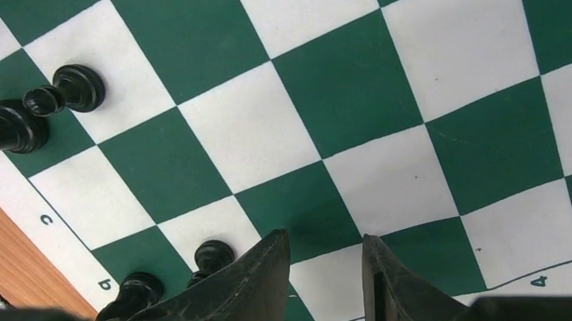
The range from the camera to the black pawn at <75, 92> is 13cm.
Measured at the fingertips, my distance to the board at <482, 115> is 7cm.
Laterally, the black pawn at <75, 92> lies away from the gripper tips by 8cm left.
